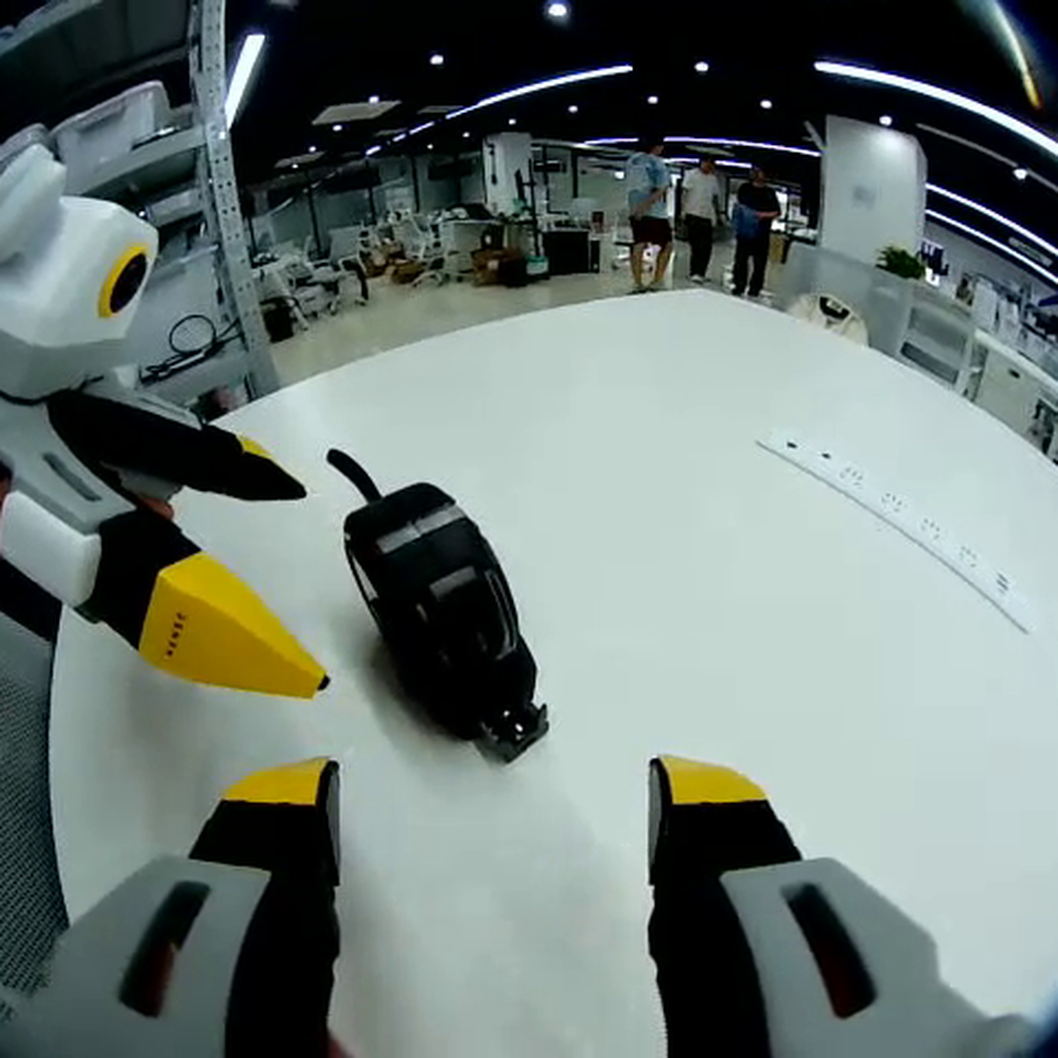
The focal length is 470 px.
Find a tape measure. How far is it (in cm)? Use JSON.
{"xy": [439, 594], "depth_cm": 15.4}
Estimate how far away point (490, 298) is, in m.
3.652
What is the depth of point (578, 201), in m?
4.420
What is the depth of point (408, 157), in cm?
434.4
